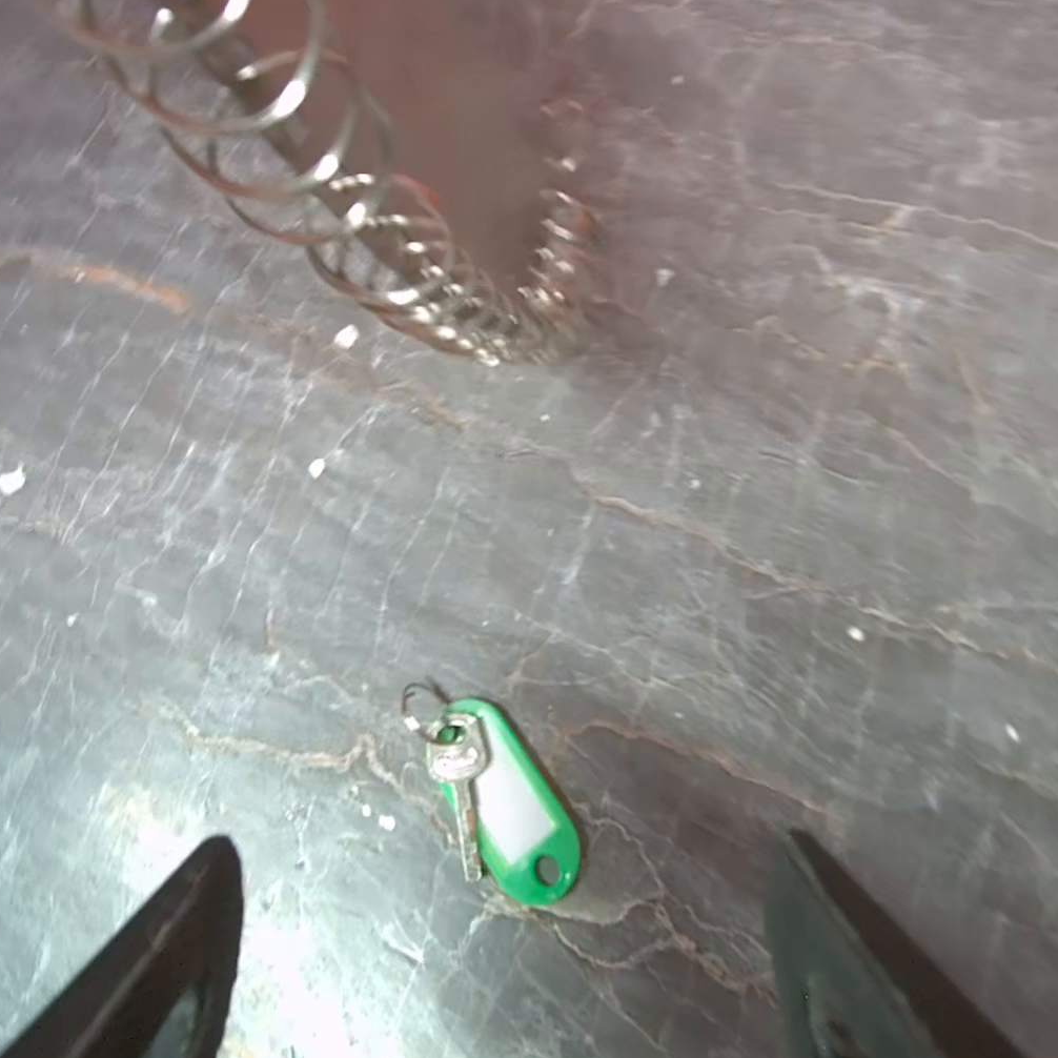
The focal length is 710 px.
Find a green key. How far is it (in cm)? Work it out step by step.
Location: (513, 799)
Opposite edges: (456, 822), (553, 783)
Size in the image = √((553 − 456)² + (822 − 783)²) = 105 px
Physical size ≈ 2.5 cm
Depth = focal length × physical size / size in the image = 710 × 2.5 / 105 = 16.9 cm
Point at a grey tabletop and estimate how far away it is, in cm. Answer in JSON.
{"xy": [1029, 410], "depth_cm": 19.5}
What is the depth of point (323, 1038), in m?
0.16
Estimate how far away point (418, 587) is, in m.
0.20
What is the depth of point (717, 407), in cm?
20.6
